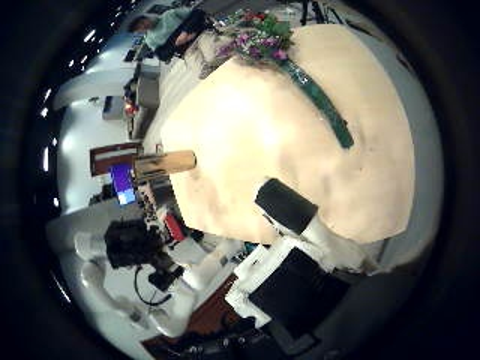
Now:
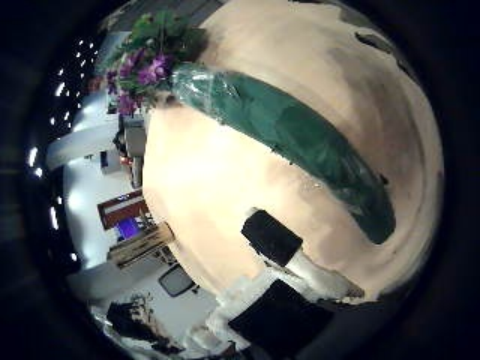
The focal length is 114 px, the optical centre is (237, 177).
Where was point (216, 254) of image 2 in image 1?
[249, 165]
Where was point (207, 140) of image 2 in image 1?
[277, 92]
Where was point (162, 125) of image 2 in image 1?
[235, 74]
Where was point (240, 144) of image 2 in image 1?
[295, 99]
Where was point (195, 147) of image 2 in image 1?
[267, 93]
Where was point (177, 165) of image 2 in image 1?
[243, 100]
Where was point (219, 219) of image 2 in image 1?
[268, 134]
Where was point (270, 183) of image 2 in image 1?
[304, 116]
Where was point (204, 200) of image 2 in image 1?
[261, 122]
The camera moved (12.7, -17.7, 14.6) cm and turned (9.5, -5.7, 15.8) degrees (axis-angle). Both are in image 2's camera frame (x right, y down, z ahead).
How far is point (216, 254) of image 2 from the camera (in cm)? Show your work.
Match in image 1: (249, 165)
Lens distortion: too large to triangulate
Estimated depth: about 23.9 cm
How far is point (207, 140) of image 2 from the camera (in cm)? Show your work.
Match in image 1: (277, 92)
Lens distortion: too large to triangulate
Estimated depth: about 16.3 cm
